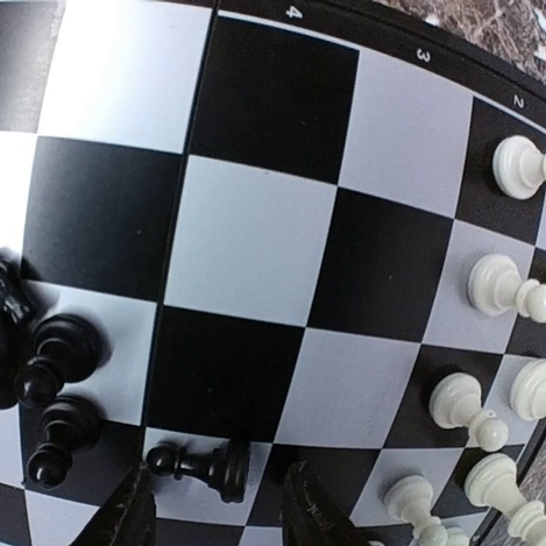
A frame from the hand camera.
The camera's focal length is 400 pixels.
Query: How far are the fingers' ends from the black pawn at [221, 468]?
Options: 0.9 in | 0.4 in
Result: 0.4 in
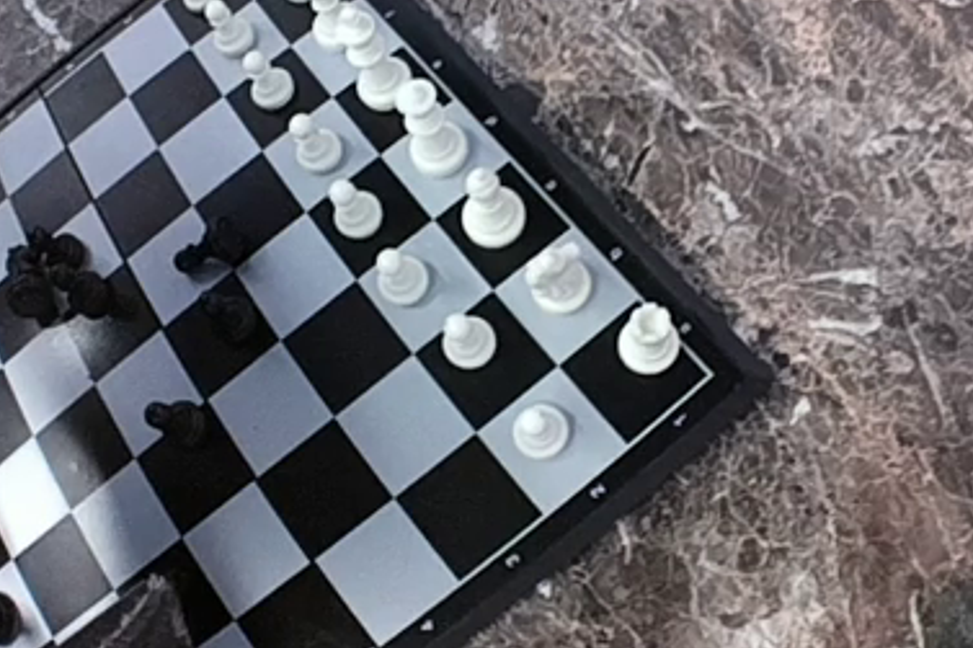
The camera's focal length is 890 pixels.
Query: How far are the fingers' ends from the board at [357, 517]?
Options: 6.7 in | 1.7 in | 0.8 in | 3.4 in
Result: 6.7 in
